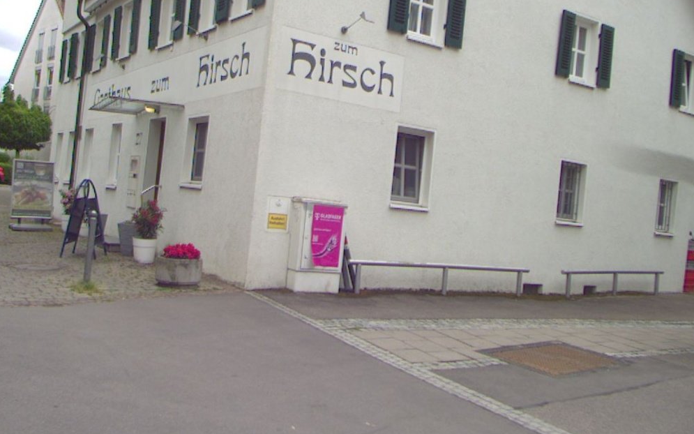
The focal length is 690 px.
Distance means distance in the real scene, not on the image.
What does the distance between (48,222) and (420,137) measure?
10.4 meters

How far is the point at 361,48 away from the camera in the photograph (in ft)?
33.2

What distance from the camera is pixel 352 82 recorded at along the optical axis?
10.1 metres

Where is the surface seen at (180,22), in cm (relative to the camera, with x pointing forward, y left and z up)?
(1185, 293, 328)

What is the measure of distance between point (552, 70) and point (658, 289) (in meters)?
5.19

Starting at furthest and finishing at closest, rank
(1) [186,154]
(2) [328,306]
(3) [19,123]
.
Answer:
(3) [19,123] → (1) [186,154] → (2) [328,306]

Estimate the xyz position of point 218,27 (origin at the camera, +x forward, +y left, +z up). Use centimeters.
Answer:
(1078, 205, 290)

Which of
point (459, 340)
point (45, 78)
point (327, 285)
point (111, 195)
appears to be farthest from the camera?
point (45, 78)

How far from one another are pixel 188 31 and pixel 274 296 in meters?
5.34

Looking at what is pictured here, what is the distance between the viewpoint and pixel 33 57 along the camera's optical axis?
52.9 metres

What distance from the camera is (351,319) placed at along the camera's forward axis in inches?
323

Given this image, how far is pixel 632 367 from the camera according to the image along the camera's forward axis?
7664mm

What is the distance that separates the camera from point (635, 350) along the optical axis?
339 inches

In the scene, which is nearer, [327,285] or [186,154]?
[327,285]

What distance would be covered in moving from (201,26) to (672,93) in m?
9.60

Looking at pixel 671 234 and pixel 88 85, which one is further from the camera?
pixel 88 85

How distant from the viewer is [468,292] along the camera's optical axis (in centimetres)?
1150

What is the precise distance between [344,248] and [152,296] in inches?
114

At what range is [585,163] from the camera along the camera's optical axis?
13.1m

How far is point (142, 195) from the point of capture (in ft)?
42.9

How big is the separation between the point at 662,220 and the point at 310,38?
9433 millimetres

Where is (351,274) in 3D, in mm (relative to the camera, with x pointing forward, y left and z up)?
(10179, -47, -811)

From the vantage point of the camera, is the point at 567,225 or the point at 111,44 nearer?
the point at 567,225
